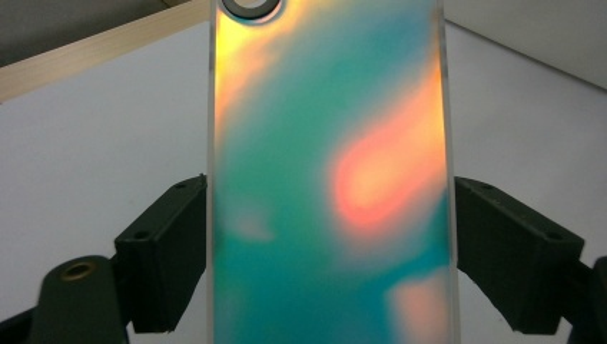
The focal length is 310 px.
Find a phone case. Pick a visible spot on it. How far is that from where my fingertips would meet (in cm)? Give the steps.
Where the fingertips would meet: pixel (330, 192), depth: about 11.4 cm
Phone case: pixel (331, 268), depth: about 7.8 cm
Ahead = object depth - fingertip depth = 7.8 - 11.4 = -3.6 cm
Right of the fingertips: about -0.3 cm
Down from the fingertips: about 1.7 cm
Total distance = sqrt(ahead^2 + right^2 + down^2) = sqrt((-3.6)^2 + (-0.3)^2 + 1.7^2) = 4.0 cm
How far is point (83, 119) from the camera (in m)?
0.237
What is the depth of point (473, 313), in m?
0.163
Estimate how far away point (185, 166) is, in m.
0.215
